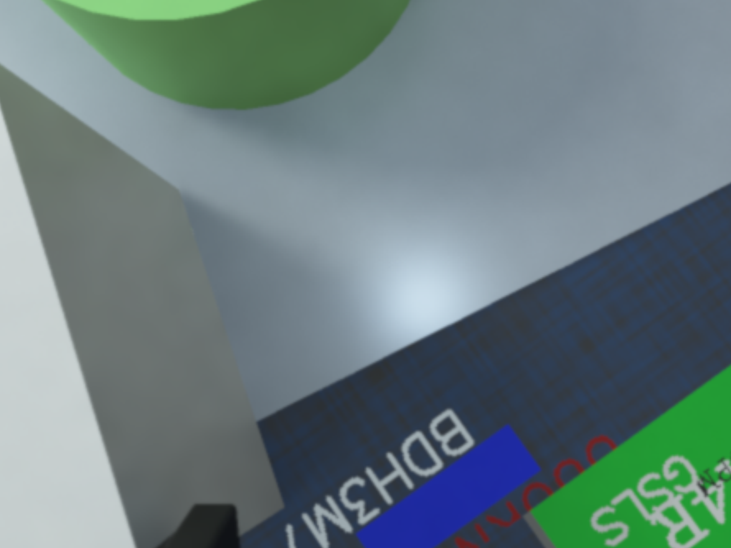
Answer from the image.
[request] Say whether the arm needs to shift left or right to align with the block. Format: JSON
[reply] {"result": "left"}
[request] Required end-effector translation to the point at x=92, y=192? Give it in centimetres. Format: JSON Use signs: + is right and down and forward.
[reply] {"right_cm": -8.3, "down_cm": -5.5, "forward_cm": 4.1}
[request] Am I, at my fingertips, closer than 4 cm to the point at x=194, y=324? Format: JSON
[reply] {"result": false}
